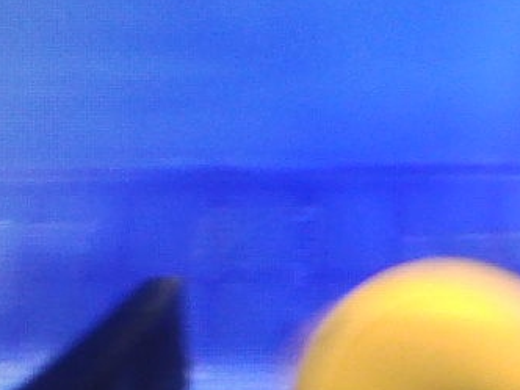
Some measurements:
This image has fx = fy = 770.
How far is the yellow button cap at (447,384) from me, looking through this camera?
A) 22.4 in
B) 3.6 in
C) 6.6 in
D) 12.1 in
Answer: B
